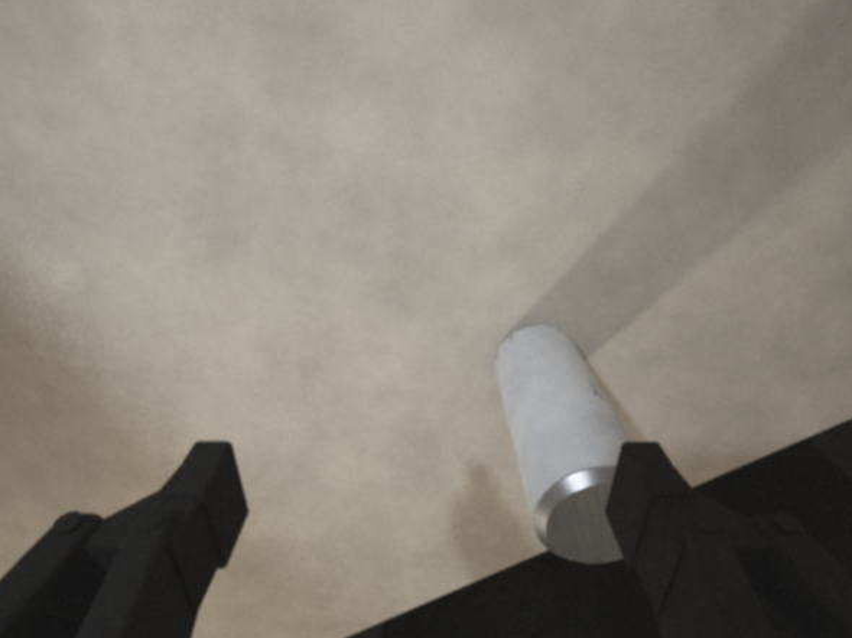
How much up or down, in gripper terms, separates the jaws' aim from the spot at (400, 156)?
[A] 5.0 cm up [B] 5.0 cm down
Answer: [A]
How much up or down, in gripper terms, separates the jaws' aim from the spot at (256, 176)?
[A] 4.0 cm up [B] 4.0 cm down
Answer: [A]
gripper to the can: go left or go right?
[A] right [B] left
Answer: [A]
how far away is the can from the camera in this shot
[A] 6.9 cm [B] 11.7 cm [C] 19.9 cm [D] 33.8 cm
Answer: [C]
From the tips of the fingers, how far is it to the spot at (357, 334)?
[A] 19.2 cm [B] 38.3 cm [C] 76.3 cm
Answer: [A]
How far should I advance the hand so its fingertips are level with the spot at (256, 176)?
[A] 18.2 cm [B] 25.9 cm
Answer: [A]
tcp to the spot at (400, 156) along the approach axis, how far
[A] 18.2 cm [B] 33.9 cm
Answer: [A]
